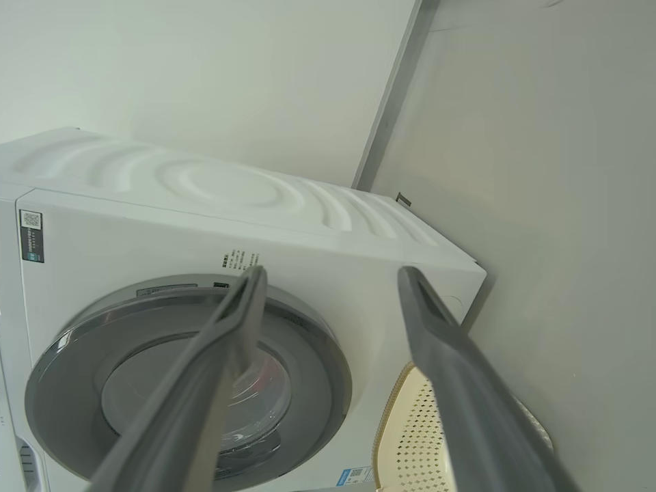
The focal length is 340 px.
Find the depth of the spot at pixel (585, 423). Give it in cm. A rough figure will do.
41 centimeters
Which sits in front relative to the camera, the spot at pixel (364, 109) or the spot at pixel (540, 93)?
the spot at pixel (540, 93)
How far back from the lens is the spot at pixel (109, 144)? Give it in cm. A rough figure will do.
56 centimeters
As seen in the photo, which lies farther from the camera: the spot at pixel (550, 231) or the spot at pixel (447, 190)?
the spot at pixel (447, 190)
